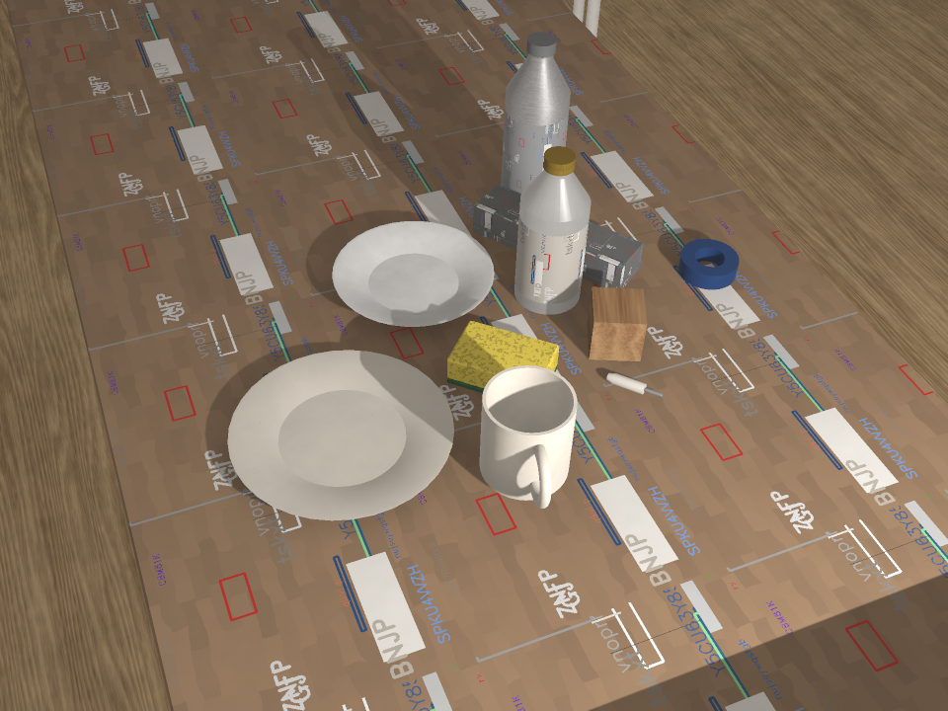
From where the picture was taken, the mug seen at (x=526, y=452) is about 921 millimetres away.
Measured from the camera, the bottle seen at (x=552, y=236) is 1064 millimetres away.
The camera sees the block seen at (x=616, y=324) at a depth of 1057 millimetres.
